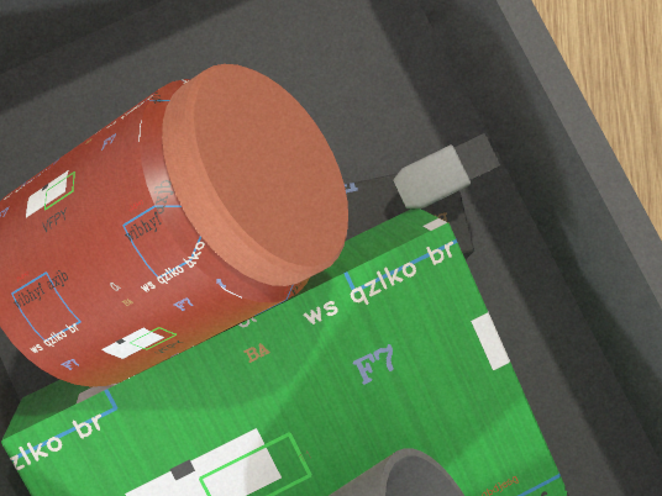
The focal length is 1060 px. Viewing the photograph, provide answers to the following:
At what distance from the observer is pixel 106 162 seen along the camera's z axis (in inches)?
13.94

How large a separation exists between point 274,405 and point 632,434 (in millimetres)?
201

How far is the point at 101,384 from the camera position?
1.343ft

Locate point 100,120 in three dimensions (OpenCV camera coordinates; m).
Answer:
(-0.119, -0.066, 0.552)

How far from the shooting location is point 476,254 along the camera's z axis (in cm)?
54.1

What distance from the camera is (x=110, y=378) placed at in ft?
1.324

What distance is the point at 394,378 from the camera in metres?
0.441

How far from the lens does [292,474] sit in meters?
0.441

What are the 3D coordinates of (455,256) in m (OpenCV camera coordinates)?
(0.052, 0.003, 0.437)

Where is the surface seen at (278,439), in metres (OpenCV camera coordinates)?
(-0.022, 0.079, 0.438)

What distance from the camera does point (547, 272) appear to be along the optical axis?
540mm

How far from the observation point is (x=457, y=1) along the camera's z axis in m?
0.493

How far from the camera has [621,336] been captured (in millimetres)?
489
